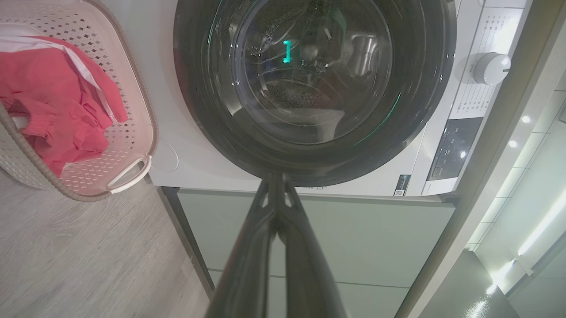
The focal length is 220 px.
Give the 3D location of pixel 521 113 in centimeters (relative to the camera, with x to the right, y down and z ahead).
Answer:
(47.8, -10.9, 40.8)

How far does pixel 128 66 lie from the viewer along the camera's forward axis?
1.381ft

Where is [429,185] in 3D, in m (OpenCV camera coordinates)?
(0.373, 0.045, 0.545)

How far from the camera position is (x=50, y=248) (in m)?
0.406

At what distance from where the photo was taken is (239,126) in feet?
1.570

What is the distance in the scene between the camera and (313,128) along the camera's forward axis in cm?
50.2

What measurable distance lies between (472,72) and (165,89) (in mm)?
638

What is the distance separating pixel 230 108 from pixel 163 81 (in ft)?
0.542

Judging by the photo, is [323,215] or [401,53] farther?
[323,215]

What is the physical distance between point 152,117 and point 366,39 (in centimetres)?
47.2

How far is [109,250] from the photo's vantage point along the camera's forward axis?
54.5 cm

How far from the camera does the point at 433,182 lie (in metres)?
0.540

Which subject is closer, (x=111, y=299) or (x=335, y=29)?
(x=335, y=29)

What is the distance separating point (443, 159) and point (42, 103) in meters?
0.784

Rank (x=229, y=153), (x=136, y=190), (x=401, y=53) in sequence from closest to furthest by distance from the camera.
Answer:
(x=401, y=53) < (x=229, y=153) < (x=136, y=190)

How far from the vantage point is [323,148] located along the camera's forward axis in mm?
496

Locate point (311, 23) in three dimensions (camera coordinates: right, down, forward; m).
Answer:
(0.055, -0.281, 0.415)

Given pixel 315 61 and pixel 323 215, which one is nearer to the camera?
pixel 315 61

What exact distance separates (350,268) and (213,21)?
82.4 cm

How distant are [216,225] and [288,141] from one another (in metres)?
0.423

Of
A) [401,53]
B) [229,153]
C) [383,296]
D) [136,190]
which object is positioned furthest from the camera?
[383,296]

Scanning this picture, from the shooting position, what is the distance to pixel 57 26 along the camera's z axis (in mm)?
342

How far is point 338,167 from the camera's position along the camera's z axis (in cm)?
50.2
